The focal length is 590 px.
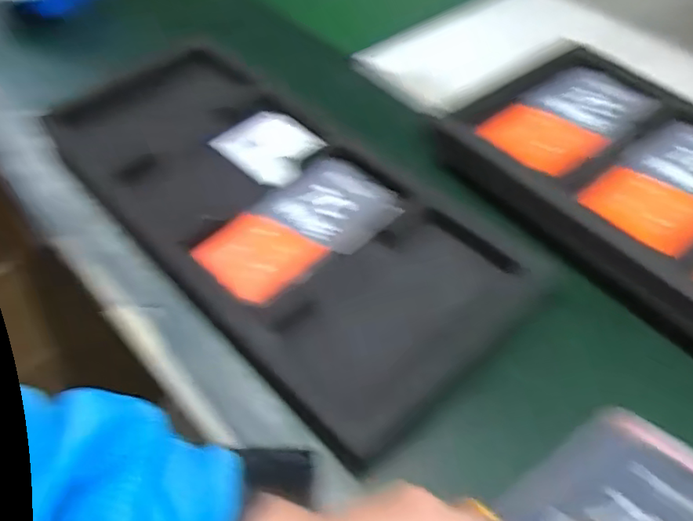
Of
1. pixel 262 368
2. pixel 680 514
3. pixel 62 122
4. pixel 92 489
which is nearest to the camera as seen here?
pixel 680 514

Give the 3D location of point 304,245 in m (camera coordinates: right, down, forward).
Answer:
(-0.036, -0.012, 0.502)

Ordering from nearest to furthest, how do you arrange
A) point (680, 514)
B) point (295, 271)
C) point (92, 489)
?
1. point (680, 514)
2. point (92, 489)
3. point (295, 271)

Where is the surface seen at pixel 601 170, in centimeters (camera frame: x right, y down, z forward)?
(22.7, -8.0, 52.1)

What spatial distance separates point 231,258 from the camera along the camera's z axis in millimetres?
491

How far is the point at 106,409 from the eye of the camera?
0.34 meters

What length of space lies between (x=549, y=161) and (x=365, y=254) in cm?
19.2

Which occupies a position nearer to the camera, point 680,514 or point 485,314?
point 680,514

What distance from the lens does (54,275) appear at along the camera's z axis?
2.698 ft

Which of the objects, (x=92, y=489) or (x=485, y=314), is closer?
(x=92, y=489)

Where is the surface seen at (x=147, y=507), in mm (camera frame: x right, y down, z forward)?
(-107, 133, 316)

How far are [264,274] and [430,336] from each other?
0.15 meters

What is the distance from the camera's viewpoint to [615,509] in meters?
0.26

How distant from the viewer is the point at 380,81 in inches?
26.19

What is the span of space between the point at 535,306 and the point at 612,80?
29.3cm

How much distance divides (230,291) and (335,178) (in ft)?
0.49

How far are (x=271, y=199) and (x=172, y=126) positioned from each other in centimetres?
14.8

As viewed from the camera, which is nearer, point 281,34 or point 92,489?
point 92,489

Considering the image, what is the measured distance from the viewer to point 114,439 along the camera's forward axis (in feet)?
1.09

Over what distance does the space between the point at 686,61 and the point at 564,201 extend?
0.32 metres

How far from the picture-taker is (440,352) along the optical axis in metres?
0.42

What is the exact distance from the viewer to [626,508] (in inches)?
10.21

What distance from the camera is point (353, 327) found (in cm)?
44.3
